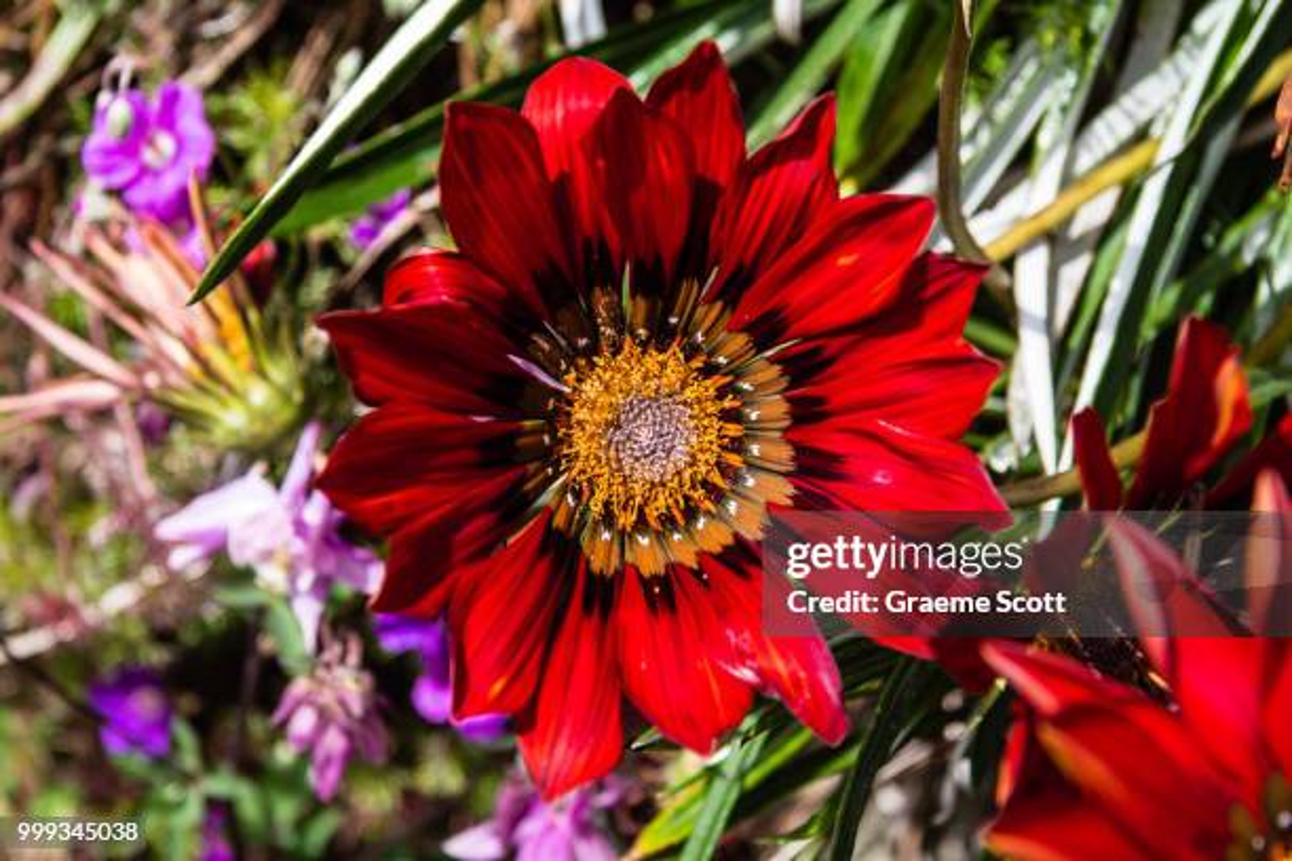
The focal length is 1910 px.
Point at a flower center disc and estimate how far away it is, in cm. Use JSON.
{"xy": [644, 435], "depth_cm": 22.9}
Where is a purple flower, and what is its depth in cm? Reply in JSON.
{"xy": [275, 537], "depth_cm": 25.0}
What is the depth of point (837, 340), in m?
0.21
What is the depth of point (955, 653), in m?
0.19
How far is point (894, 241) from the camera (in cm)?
19.9
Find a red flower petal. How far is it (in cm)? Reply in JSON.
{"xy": [1195, 653], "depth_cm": 18.4}
